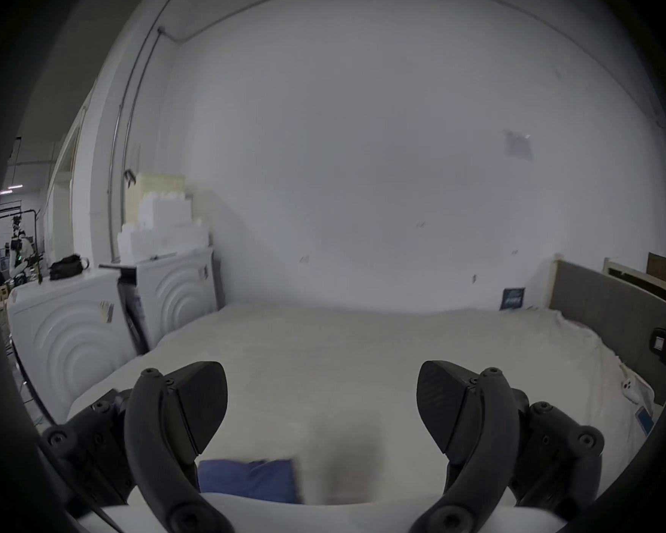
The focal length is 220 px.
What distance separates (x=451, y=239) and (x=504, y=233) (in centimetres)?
34.7

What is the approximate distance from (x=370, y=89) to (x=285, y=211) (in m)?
0.89

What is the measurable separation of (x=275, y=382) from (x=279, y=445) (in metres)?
0.23

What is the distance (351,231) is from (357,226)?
0.152ft

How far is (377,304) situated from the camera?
46.68 inches

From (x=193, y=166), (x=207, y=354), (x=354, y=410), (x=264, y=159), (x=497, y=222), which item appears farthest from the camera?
(x=193, y=166)

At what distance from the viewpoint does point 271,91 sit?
3.423ft

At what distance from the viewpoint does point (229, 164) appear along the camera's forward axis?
1211 mm

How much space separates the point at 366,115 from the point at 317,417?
134.1cm

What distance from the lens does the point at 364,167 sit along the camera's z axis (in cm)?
105.7

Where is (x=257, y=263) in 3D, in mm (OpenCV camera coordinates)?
(-480, -17, 1302)

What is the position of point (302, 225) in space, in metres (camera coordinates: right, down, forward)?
(-0.172, -0.233, 1.192)

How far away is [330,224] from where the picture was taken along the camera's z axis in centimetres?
115.9

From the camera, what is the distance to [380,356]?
717 millimetres

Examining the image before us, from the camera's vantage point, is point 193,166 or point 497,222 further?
point 193,166

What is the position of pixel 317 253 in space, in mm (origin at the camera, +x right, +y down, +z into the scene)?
(-88, -76, 1206)

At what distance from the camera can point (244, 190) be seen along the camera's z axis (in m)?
1.23

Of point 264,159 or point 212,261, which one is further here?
point 212,261

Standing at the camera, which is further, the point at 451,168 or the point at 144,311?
the point at 451,168

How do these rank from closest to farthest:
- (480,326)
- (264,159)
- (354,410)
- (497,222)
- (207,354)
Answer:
(354,410) < (207,354) < (480,326) < (497,222) < (264,159)

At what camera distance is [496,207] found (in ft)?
3.09

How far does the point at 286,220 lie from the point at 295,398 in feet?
3.12

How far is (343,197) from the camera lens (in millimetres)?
1115
